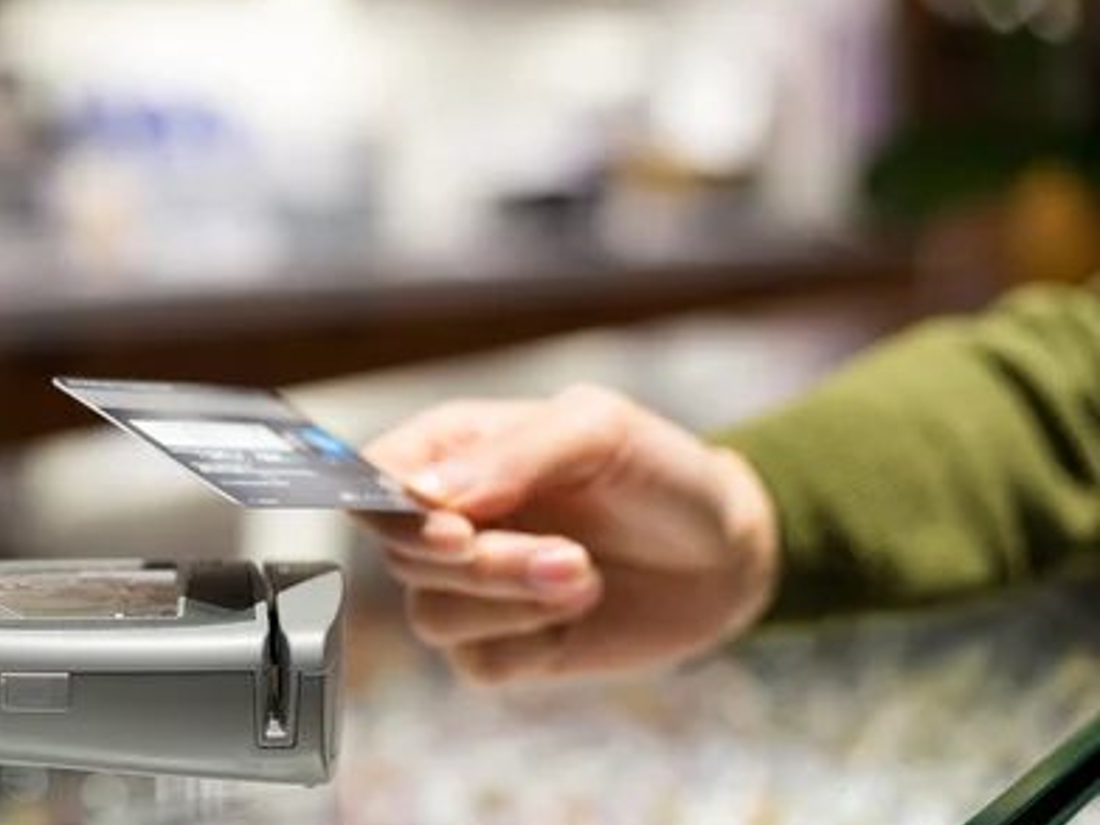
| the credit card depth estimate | 69.4 cm |
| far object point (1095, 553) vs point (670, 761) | Point (1095, 553) |
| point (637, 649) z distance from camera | 83.4 cm |
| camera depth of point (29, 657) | 64.8 cm |
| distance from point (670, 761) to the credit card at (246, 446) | 15.8 cm |
